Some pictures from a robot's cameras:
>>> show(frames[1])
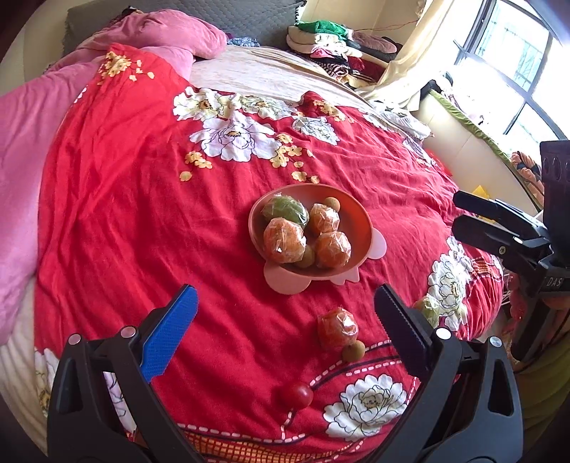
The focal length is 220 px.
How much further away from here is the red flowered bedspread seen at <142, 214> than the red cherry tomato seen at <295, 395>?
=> The red flowered bedspread seen at <142, 214> sits 6.8 centimetres further back.
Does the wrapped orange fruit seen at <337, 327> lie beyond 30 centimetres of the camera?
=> nope
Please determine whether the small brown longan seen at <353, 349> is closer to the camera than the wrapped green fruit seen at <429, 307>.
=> yep
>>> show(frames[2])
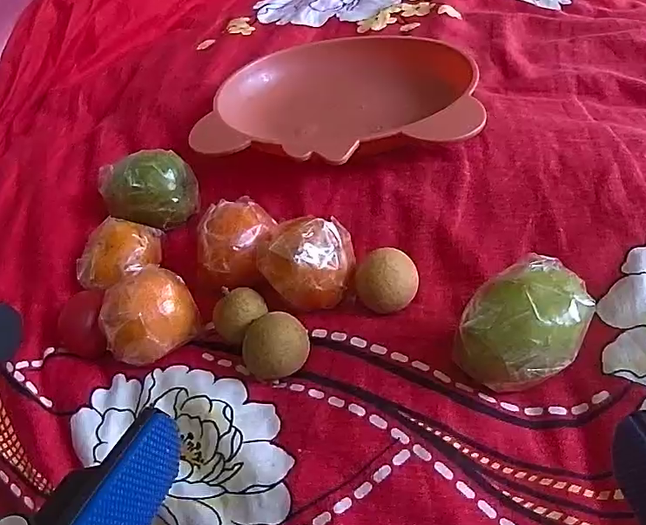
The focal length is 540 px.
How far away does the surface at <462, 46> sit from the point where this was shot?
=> Estimated at 35.1 centimetres.
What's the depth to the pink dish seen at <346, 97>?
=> Maybe 32.6 centimetres.
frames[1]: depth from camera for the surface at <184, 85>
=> The camera is 37.1 centimetres from the surface at <184, 85>.
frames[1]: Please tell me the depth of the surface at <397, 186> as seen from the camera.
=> 37.2 centimetres or so.
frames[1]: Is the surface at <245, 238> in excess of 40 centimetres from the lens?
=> nope
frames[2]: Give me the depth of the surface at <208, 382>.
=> The surface at <208, 382> sits about 20.3 centimetres away.
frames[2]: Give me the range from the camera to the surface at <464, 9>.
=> 39.4 centimetres.
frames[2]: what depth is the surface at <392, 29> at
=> About 38.4 centimetres from the camera.
